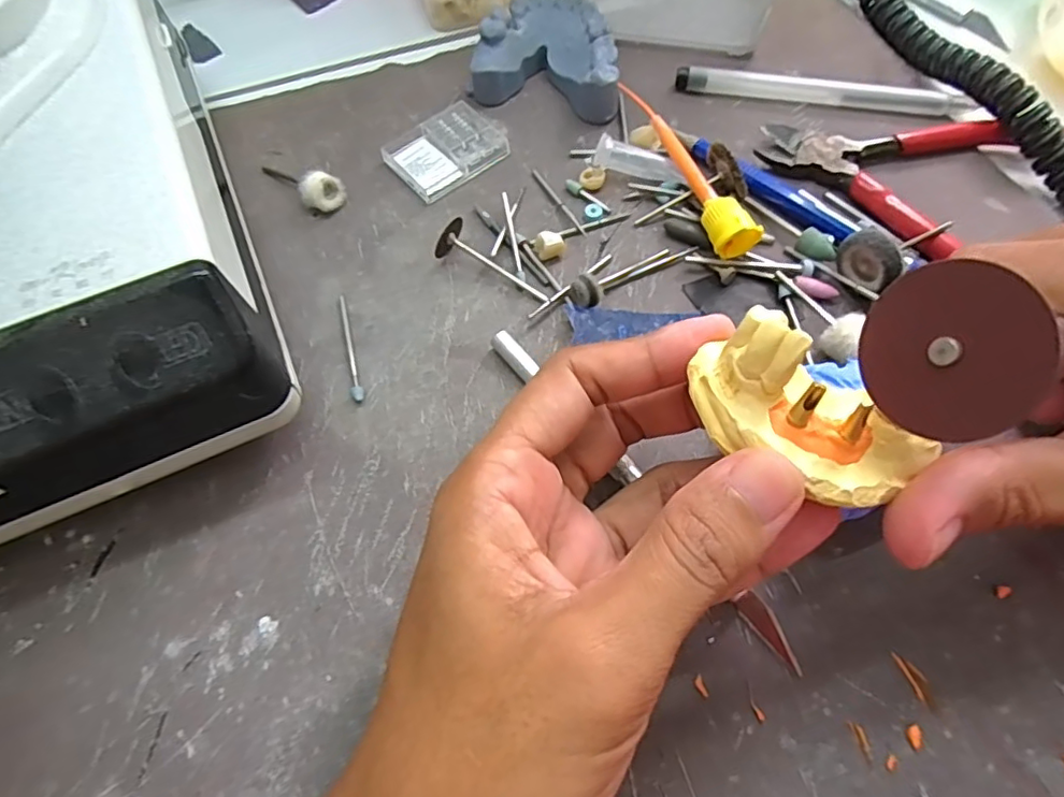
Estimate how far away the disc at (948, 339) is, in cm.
11.1
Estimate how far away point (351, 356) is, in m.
0.22
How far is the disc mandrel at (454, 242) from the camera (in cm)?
23.0
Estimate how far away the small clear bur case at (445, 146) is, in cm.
26.3
